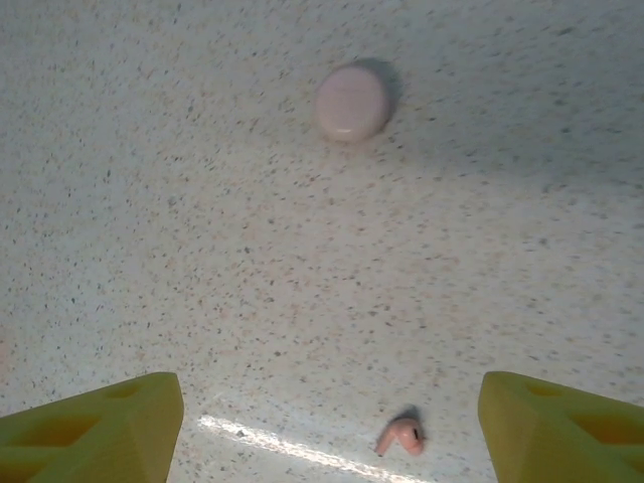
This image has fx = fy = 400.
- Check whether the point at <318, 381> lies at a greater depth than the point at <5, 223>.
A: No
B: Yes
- A: No
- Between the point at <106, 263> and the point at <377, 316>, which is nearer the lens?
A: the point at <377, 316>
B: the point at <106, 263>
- A: the point at <377, 316>
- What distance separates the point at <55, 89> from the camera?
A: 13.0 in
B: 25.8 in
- A: 13.0 in
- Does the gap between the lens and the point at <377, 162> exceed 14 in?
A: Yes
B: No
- B: No
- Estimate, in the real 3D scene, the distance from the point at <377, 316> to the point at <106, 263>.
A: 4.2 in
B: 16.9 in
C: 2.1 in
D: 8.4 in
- D: 8.4 in
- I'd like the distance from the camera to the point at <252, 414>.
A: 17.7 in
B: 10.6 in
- B: 10.6 in
